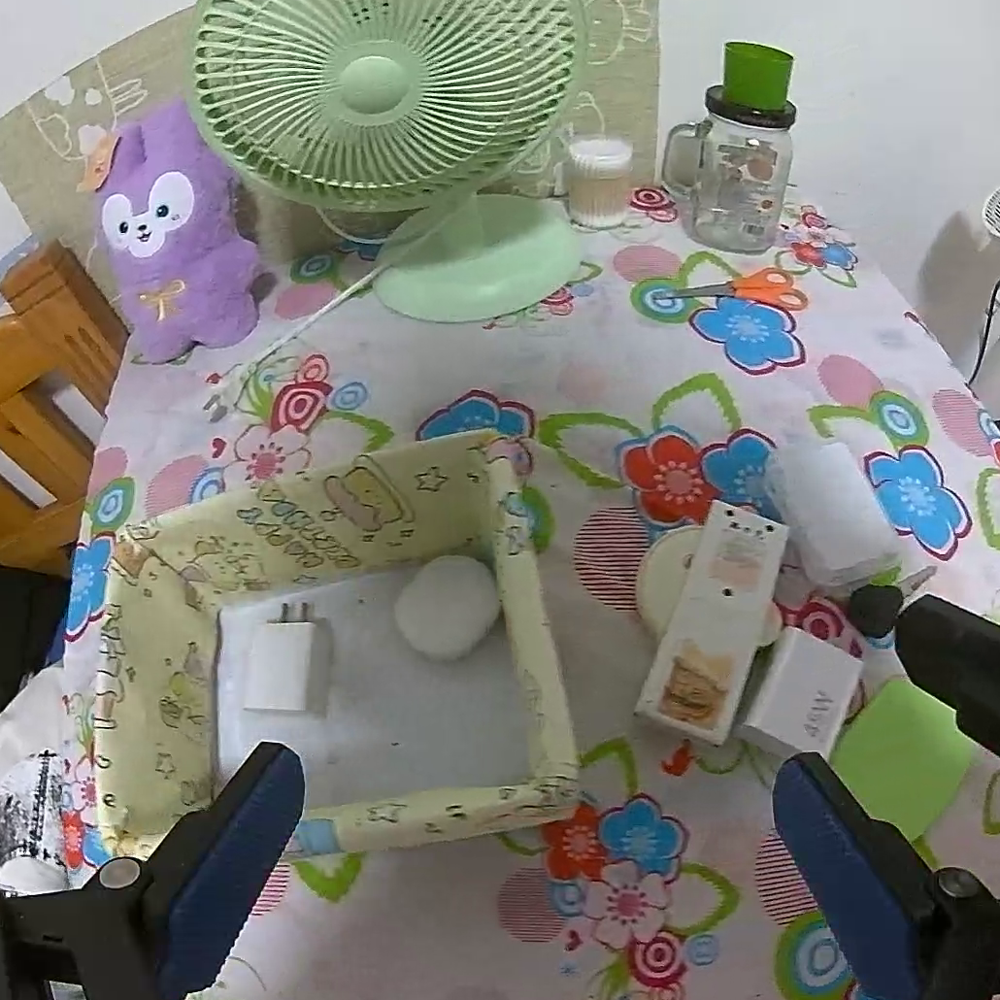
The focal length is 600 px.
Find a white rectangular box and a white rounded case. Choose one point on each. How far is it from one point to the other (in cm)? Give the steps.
White rectangular box: at (830, 511), depth ≈ 29.6 cm
White rounded case: at (446, 604), depth ≈ 29.3 cm
Gap across the image ≈ 21.1 cm
Depth gap = 29.6 - 29.3 = 0.3 cm
Straight-line distance = √(gap across the image² + depth gap²) = √(21.1² + 0.3²) = 21.1 cm
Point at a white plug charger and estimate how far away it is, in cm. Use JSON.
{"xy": [284, 663], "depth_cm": 28.0}
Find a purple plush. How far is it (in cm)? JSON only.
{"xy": [168, 233], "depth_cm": 33.9}
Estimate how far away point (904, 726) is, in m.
0.266
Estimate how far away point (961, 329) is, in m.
0.777
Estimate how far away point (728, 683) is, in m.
0.262
